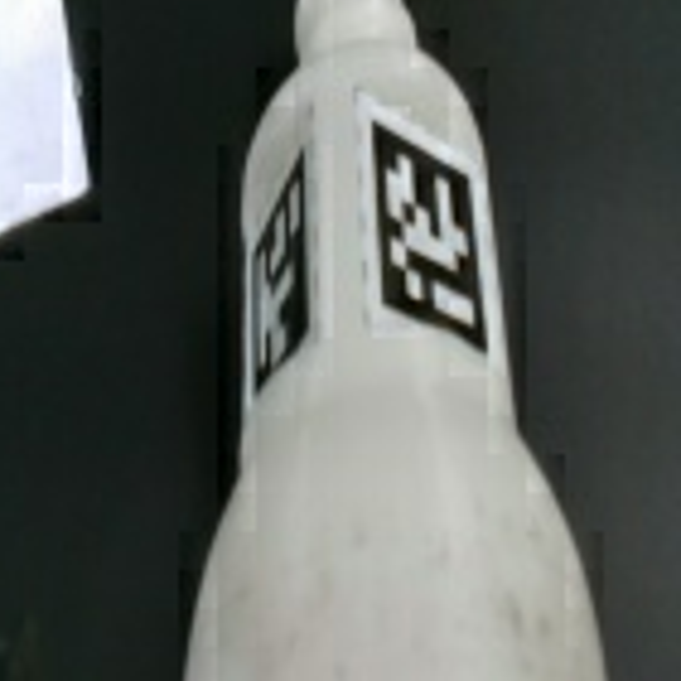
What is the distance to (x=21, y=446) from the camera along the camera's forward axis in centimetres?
15.1

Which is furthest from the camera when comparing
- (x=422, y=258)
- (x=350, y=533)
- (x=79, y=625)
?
(x=79, y=625)

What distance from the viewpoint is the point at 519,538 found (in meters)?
0.095

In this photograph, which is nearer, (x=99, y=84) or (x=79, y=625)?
(x=79, y=625)

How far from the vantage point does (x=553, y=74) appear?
17.7 centimetres

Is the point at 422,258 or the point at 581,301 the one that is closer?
the point at 422,258

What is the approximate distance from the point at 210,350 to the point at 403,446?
0.069 m

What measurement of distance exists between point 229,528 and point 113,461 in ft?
0.178

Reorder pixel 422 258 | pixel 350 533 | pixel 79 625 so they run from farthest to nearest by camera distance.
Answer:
pixel 79 625, pixel 422 258, pixel 350 533

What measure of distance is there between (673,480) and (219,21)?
0.372 feet

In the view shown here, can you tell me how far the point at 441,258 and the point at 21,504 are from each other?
0.086 metres

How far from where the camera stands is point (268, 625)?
9.3 cm

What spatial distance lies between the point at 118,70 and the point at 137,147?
0.49 inches

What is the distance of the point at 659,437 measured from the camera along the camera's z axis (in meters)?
0.158

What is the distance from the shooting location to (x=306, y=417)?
4.18 inches

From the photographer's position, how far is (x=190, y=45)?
0.571 feet

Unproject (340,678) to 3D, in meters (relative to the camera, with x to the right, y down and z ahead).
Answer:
(0.000, 0.022, 0.088)

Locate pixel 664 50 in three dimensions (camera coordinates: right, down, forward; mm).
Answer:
(77, -39, 180)

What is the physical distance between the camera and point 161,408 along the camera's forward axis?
0.507 ft

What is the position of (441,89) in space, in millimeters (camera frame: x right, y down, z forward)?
(17, -24, 131)

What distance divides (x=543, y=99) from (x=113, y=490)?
106 mm

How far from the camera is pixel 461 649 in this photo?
0.088m

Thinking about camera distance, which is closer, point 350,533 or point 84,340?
point 350,533
